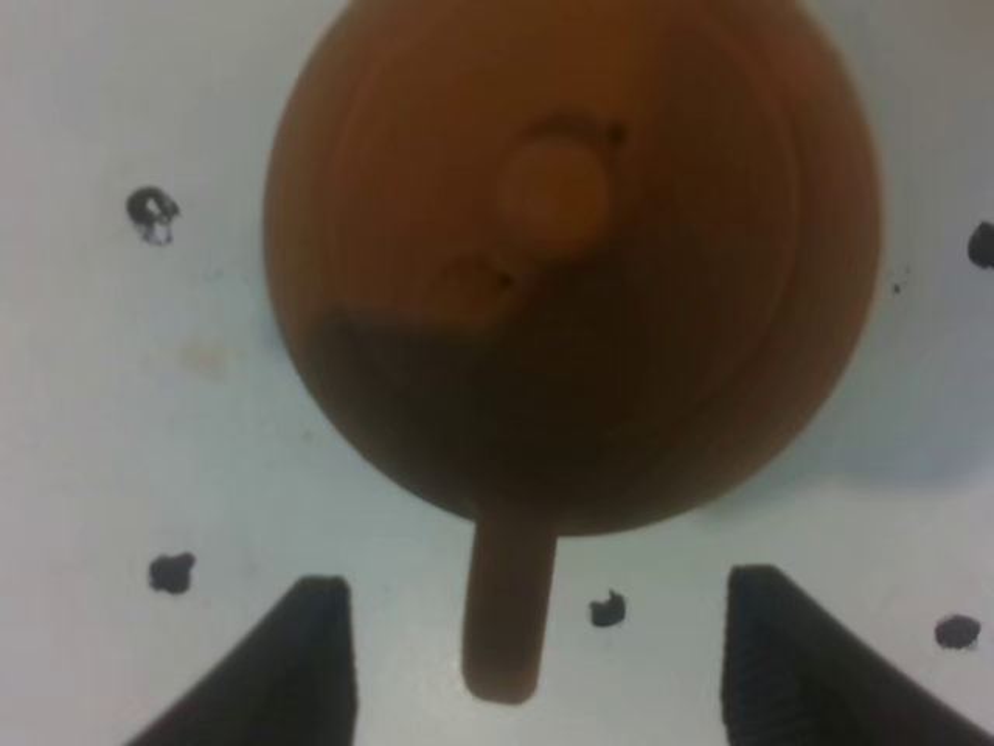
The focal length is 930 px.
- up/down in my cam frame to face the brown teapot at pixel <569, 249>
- Up in the wrist-cam view.
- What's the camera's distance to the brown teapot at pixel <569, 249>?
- The depth is 108 mm.
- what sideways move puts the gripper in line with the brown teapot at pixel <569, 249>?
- It comes to 4 mm right.
